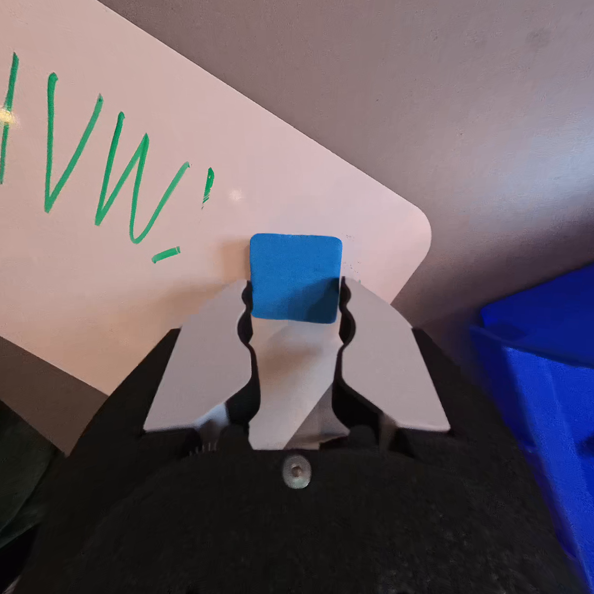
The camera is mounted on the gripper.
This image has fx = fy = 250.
How far away from the viewer does the point at (49, 66) sit in cm? Roughly is fine. -> 14 cm, roughly.
What is the distance between the camera and the point at (386, 362) in cm? Roughly is fine. -> Depth: 8 cm.
Please compute the straight-line distance between the point at (126, 326) and the point at (386, 362). [cm] Roughly is fine. -> Around 18 cm.
The point at (109, 183) — depth in cm? Roughly is fine. -> Around 15 cm.
I'd like the distance from the camera to the point at (49, 171). [cm] Roughly is fine. -> It's roughly 15 cm from the lens.
How much is the distance from the point at (49, 66) to the point at (101, 213) in cm? Roughly is fine. -> Approximately 8 cm.
which is nearer, the point at (391, 42) or the point at (101, 213) -> The closer one is the point at (391, 42).
